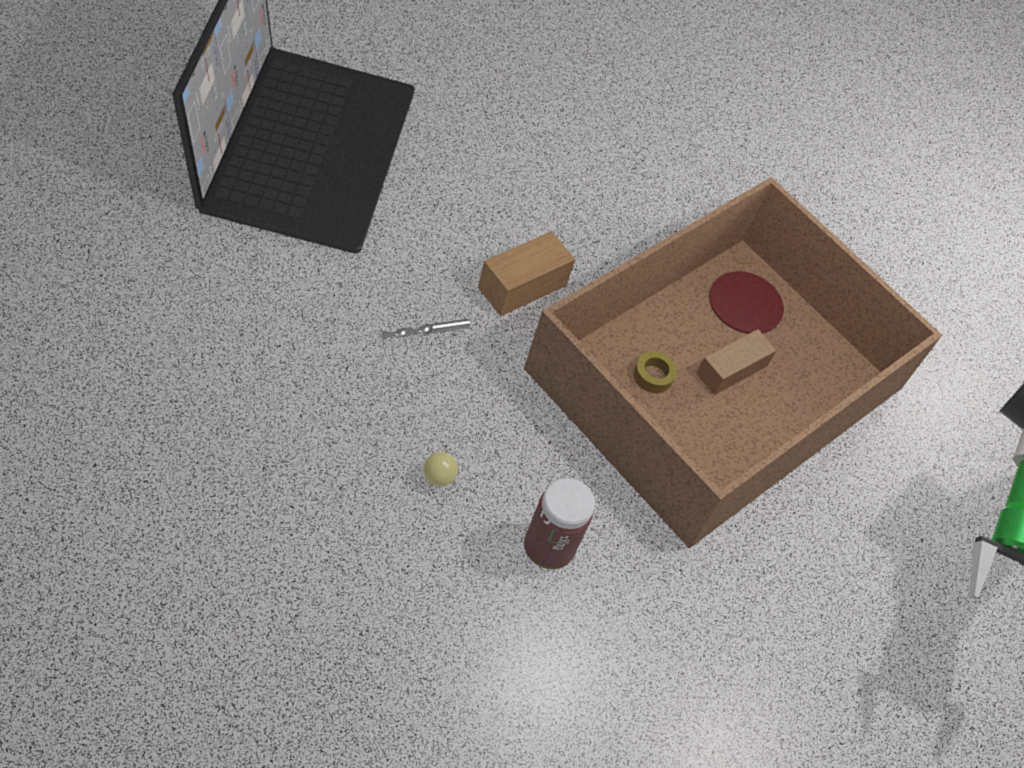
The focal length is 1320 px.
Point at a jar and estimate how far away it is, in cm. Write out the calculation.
Position in the image: (559, 523)
Edge pixels: (535, 512), (583, 535)
Span in the image = sqrt((583 - 535)^2 + (535 - 512)^2) = 53 px
Physical span: about 5.6 cm
Distance from the camera = focal length * physical span / span in the image = 1320 * 5.6 / 53 = 139.5 cm
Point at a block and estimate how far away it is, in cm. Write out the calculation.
Position in the image: (525, 273)
Edge pixels: (482, 293), (569, 252)
Span in the image = sqrt((569 - 482)^2 + (293 - 252)^2) = 96 px
Physical span: about 12.1 cm
Distance from the camera = focal length * physical span / span in the image = 1320 * 12.1 / 96 = 166.4 cm
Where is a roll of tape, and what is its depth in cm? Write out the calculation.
Position in the image: (657, 362)
Edge pixels: (637, 363), (672, 380)
Span in the image = sqrt((672 - 637)^2 + (380 - 363)^2) = 39 px
Physical span: about 4.8 cm
Distance from the camera = focal length * physical span / span in the image = 1320 * 4.8 / 39 = 162.5 cm
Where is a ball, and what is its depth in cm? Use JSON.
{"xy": [440, 469], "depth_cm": 148.5}
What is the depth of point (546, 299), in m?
1.694
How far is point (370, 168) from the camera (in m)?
1.748
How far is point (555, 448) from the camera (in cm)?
157.2
